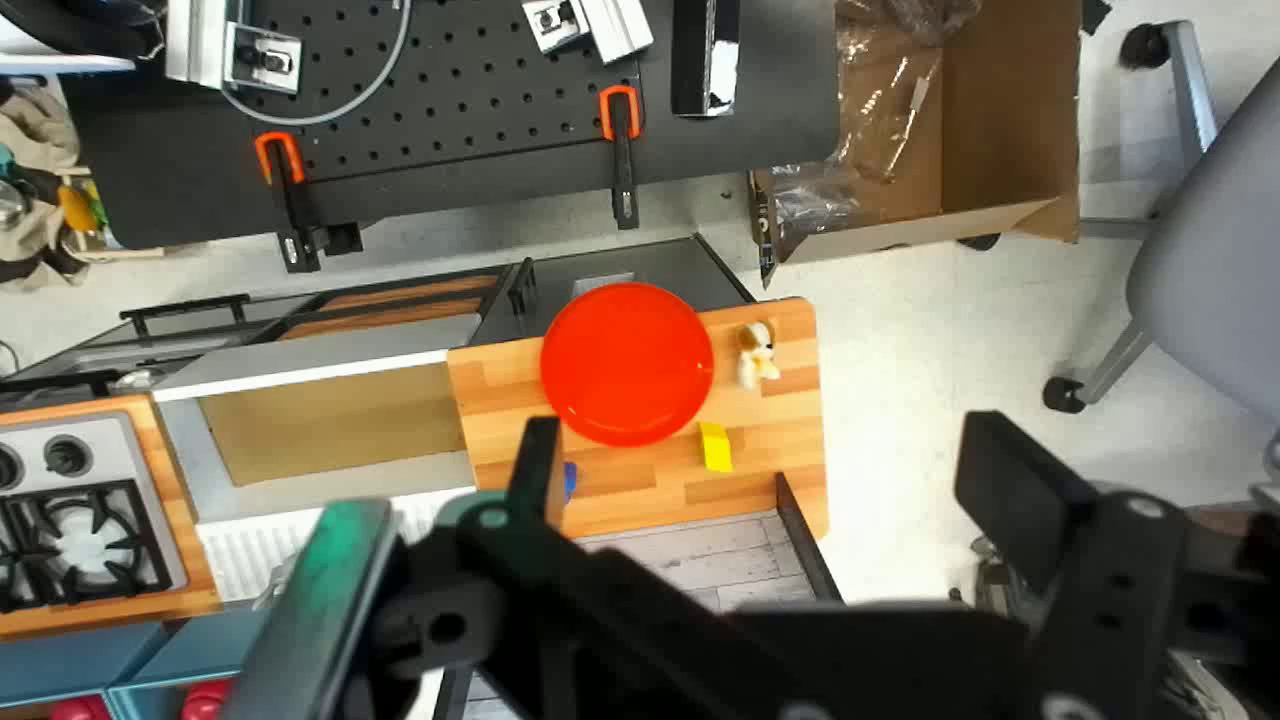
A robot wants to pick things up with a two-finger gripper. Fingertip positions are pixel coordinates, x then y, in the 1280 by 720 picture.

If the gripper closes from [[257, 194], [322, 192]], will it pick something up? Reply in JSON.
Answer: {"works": true}

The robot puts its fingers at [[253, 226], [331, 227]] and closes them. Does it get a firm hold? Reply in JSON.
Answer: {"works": true}

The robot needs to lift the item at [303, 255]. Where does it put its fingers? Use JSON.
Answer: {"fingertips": [[258, 205], [325, 209]]}

